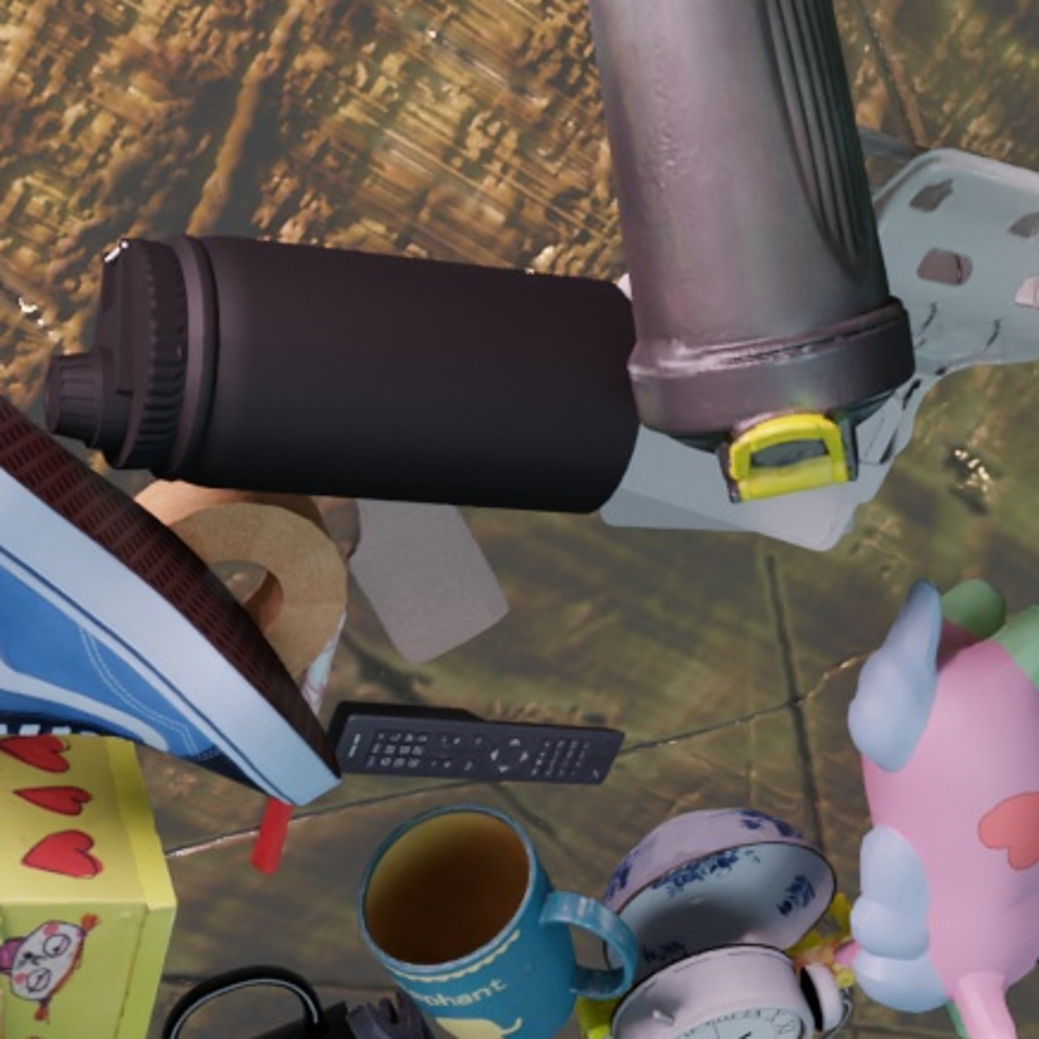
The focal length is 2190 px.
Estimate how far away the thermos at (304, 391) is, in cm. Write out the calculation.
Edges: (53, 357), (641, 424)
True span across the line of sight ≈ 20.7 cm
Span in pixels = √((641 − 53)² + (424 − 357)²) = 592 px
Distance = focal length × true span / span in pixels = 2190 × 20.7 / 592 = 76.6 cm
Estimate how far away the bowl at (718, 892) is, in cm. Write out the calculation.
Edges: (606, 905), (830, 864)
True span across the line of sight ≈ 10.6 cm
Span in pixels = √((830 − 606)² + (905 − 864)²) = 228 px
Distance = focal length × true span / span in pixels = 2190 × 10.6 / 228 = 101.8 cm
